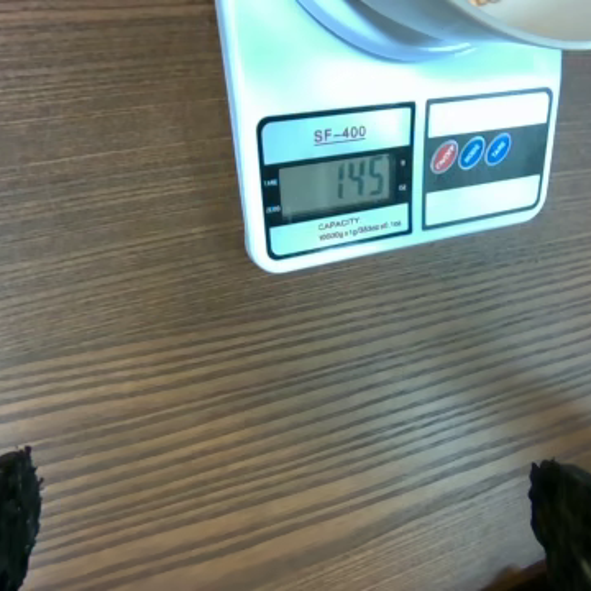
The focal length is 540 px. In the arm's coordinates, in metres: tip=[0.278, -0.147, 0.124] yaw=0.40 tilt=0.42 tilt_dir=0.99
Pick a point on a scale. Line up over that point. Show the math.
Scale: pixel (393, 122)
Spot straight below the gripper: (178, 305)
Gap right in the picture: about 0.085 m
Gap up in the picture: about 0.075 m
Picture right, in the arm's axes = (cos(yaw), sin(yaw)) = (cos(0.40), sin(0.40)) = (0.921, 0.389)
Picture up, in the arm's axes = (-sin(yaw), cos(yaw)) = (-0.389, 0.921)
Move = gap right * picture right + gap up * picture up = 0.085 * (0.921, 0.389) + 0.075 * (-0.389, 0.921) = (0.049, 0.102) m
Target = tip + move = (0.278, -0.147) + (0.049, 0.102) = (0.327, -0.045) m
Length of the move = sqrt(0.049^2 + 0.102^2) = 0.113 m
Lined up to begin with (within 0.02 m)? 0.113 >= 0.02, so no
